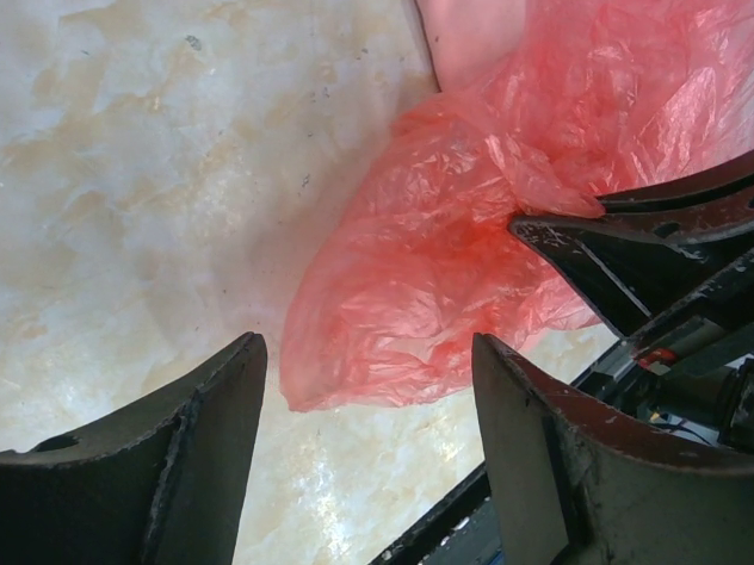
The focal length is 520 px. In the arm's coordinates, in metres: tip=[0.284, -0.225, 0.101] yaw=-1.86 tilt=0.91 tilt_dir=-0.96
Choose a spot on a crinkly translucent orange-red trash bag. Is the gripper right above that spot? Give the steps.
Crinkly translucent orange-red trash bag: pixel (642, 88)
Spot straight below the gripper: (239, 293)
Offset right in the image ≈ 0.175 m
Offset up in the image ≈ 0.090 m
Image right, in the arm's axes = (cos(yaw), sin(yaw)) = (cos(-1.86), sin(-1.86)) = (-0.285, -0.958)
Image up, in the arm's axes = (-sin(yaw), cos(yaw)) = (0.958, -0.285)
Move = offset right · image right + offset up · image up = 0.175 · (-0.285, -0.958) + 0.090 · (0.958, -0.285) = (0.036, -0.193) m
Goal = tip + move = (0.284, -0.225) + (0.036, -0.193) = (0.320, -0.418) m
Distance to move = √(0.036² + (-0.193)²) = 0.196 m
Lined up (within 0.02 m)? 0.196 ≥ 0.02, so no
